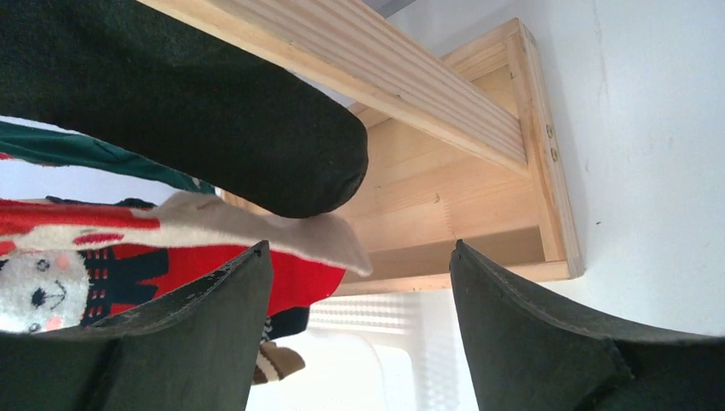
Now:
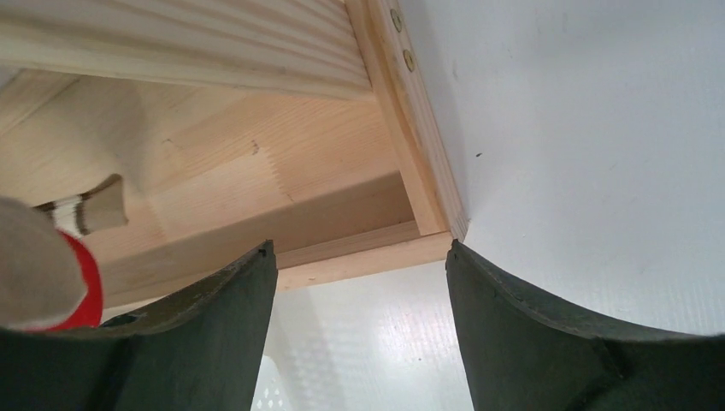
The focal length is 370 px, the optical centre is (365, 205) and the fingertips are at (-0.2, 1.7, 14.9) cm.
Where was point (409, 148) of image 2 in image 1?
[546, 204]
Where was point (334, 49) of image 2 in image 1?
[509, 141]
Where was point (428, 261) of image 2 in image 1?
[547, 280]
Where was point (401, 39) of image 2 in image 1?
[551, 142]
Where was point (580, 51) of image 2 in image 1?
[680, 161]
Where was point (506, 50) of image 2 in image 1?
[625, 157]
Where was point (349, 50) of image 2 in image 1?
[517, 143]
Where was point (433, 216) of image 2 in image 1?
[556, 249]
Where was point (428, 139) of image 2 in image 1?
[560, 202]
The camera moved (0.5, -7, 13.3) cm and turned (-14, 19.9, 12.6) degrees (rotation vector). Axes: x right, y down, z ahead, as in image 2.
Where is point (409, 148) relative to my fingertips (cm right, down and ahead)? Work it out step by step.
Same point in image 1: (546, 204)
Lens distortion: small
Corrected for the turn = (546, 204) rotated by (14, -19.9, -12.6) degrees = (396, 92)
Shift in y = 92 - 148 = -56 px
Pixels from centre = 92 - 205 = -113 px
Depth = (focal length * move down - pixels from centre * move ahead) / shift = (370 * (-7) - (-113) * 13.3) / (-56) = (-2590 - (-1502.9)) / (-56) = -1087.1 / (-56) = 19.4 cm
Right of the camera = (x - centre x) * depth / focal length = (409 - 365) * 19.4 / 370 = 2.3 cm
Down from the camera = (y - centre y) * depth / focal length = (148 - 205) * 19.4 / 370 = -3.0 cm
From the fingertips = (right, down, depth) - fingertips = (2.3, -3.0, 19.4) - (-0.2, 1.7, 14.9) = (2.5, -4.7, 4.5) cm
Between the fingers? no
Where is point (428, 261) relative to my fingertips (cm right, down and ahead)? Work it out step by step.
Same point in image 1: (547, 280)
Lens distortion: small
Corrected for the turn = (547, 280) rotated by (14, -19.9, -12.6) degrees = (406, 162)
Shift in y = 162 - 261 = -99 px
Pixels from centre = 162 - 205 = -43 px
Depth = (focal length * move down - pixels from centre * move ahead) / shift = (370 * (-7) - (-43) * 13.3) / (-99) = (-2590 - (-571.9)) / (-99) = -2018.1 / (-99) = 20.4 cm
Right of the camera = (x - centre x) * depth / focal length = (428 - 365) * 20.4 / 370 = 3.5 cm
Down from the camera = (y - centre y) * depth / focal length = (261 - 205) * 20.4 / 370 = 3.1 cm
From the fingertips = (right, down, depth) - fingertips = (3.5, 3.1, 20.4) - (-0.2, 1.7, 14.9) = (3.7, 1.4, 5.5) cm
Between the fingers? no
